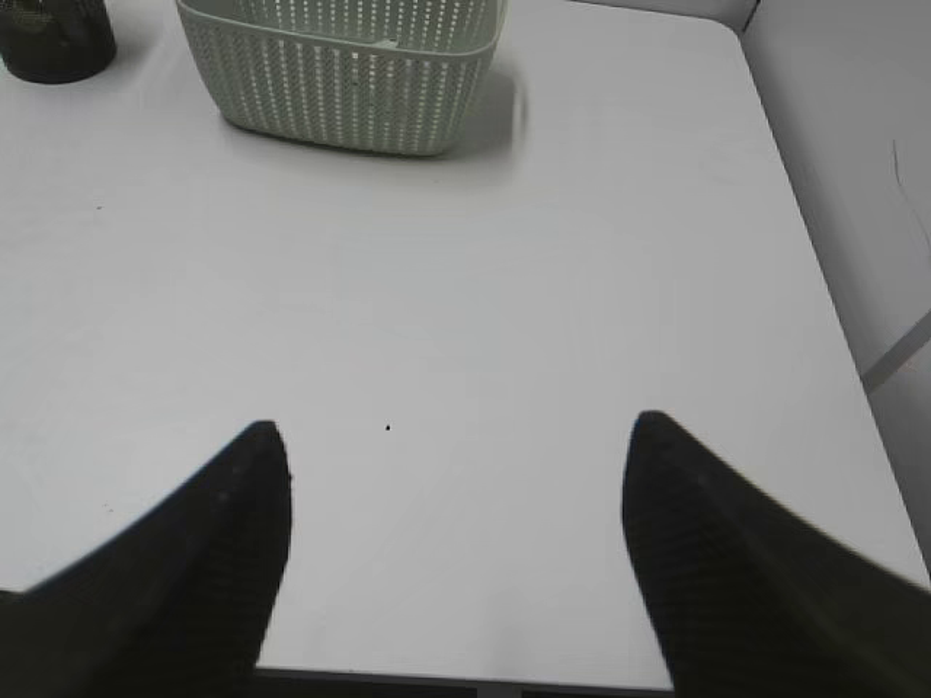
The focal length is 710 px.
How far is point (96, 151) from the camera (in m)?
0.47
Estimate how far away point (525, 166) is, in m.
0.51
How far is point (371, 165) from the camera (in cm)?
49.0
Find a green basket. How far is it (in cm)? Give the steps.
Pixel: (348, 66)
Endpoints: (202, 78), (485, 78)
Size in pixels = 485 - 202 = 283 px
Real size ≈ 18.1 cm
Depth = focal length × real size / size in pixels = 710 × 18.1 / 283 = 45.4 cm
